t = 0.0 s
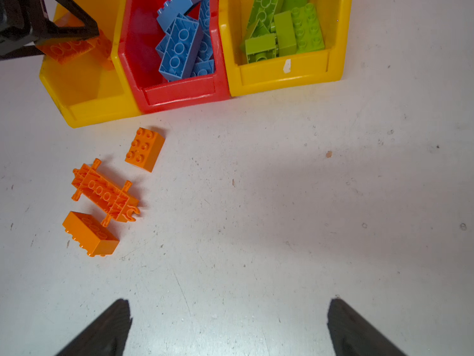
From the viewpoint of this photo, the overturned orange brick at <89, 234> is 254 mm away.
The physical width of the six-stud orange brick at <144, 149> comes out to 37 mm.
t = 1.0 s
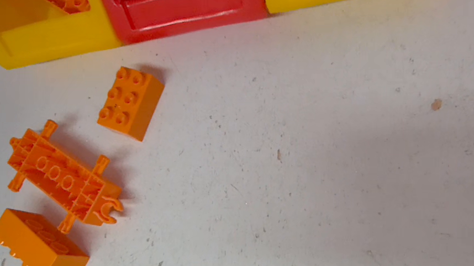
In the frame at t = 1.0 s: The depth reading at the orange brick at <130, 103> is 286 mm.
